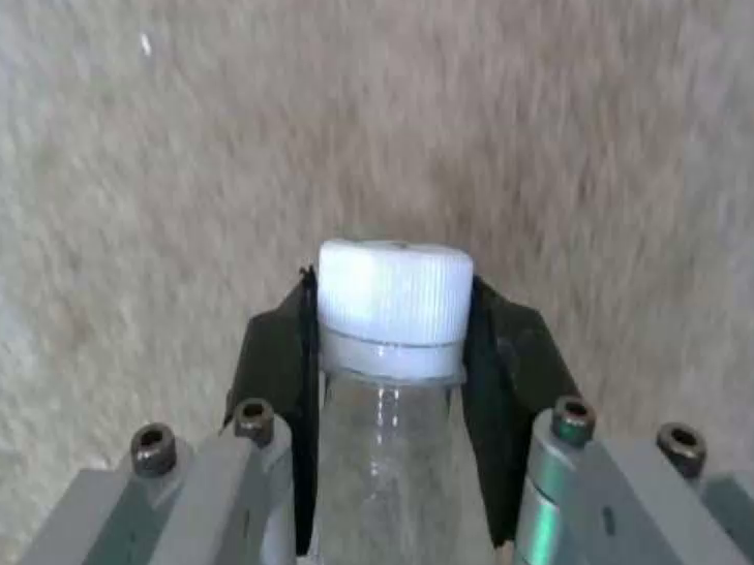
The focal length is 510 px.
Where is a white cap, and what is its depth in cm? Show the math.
Pixel: (393, 297)
Edges: (317, 303), (466, 317)
Size in the image = sqrt((466 - 317)^2 + (317 - 303)^2) = 150 px
Real size ≈ 3.4 cm
Distance = focal length * real size / size in the image = 510 * 3.4 / 150 = 11.6 cm
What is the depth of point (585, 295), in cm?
12.5
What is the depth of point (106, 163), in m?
0.146
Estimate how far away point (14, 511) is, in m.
0.170
